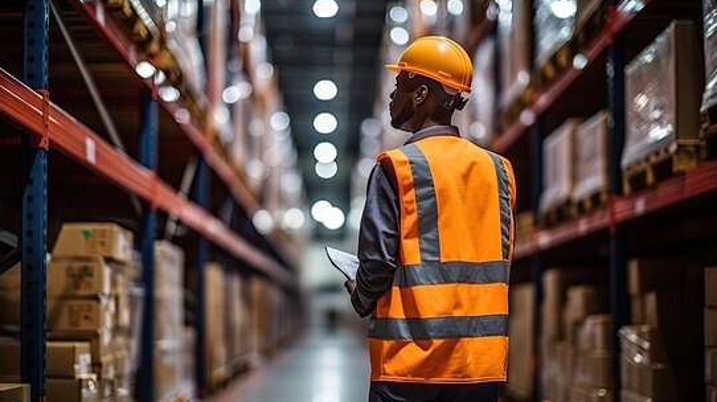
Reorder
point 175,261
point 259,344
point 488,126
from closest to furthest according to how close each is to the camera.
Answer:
1. point 175,261
2. point 488,126
3. point 259,344

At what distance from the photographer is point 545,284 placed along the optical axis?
7.70m

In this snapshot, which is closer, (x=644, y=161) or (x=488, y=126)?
(x=644, y=161)

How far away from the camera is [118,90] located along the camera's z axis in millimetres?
6771

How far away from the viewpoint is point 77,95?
6.68m

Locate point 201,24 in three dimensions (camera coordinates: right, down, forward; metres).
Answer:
(-1.42, -1.60, 8.75)

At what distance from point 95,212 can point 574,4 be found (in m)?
4.54

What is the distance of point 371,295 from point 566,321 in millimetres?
4662

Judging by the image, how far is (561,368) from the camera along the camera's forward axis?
7.07 m

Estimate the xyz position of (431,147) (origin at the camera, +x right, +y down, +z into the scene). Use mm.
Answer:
(224, -164, 2950)

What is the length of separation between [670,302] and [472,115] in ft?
16.1

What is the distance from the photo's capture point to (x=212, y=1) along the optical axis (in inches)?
362

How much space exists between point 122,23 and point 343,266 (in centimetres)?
312

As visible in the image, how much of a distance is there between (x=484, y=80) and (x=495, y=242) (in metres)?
6.74

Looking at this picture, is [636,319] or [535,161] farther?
[535,161]

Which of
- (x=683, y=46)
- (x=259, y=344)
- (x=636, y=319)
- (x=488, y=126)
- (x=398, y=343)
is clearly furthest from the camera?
(x=259, y=344)

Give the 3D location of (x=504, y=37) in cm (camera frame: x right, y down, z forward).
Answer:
(133, -149, 880)

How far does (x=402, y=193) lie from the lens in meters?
2.86

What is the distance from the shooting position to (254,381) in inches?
474

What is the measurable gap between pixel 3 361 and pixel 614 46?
3.85m

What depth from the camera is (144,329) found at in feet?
22.0

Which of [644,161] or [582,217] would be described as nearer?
[644,161]

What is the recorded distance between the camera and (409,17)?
44.7ft
